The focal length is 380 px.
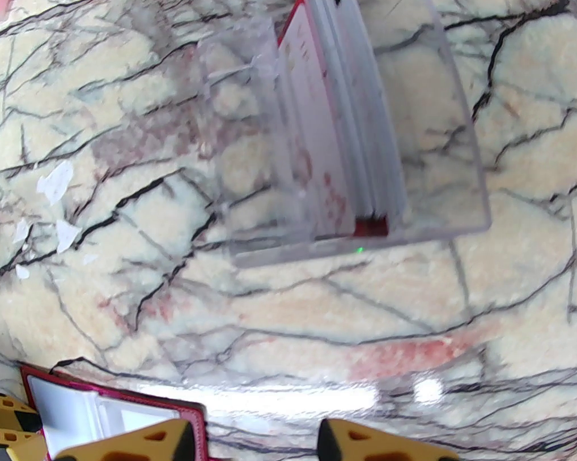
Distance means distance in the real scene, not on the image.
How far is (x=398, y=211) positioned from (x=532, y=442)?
20.4cm

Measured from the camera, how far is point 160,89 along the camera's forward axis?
0.662ft

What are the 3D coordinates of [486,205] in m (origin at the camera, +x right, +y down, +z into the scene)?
(0.105, -0.012, 0.180)

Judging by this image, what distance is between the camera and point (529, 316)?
0.584 feet

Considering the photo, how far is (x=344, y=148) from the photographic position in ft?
0.403

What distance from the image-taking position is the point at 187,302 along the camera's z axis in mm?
205

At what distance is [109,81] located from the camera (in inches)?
8.13

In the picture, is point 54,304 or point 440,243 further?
point 54,304

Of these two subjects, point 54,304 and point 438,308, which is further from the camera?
point 54,304

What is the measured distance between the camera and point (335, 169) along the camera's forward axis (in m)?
0.129

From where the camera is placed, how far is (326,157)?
0.136m

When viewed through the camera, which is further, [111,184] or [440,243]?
[111,184]

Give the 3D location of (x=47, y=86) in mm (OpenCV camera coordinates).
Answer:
(-169, -102, 214)

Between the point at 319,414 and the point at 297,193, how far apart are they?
124 mm

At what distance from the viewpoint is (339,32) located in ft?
0.396

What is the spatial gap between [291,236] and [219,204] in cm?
4.1

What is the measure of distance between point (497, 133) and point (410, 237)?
0.076 meters

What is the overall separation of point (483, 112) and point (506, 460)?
0.219 m

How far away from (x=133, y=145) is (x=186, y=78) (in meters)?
0.050

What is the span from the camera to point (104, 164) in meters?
0.209

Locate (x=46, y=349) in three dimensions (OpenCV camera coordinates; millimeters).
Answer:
(-172, 88, 223)
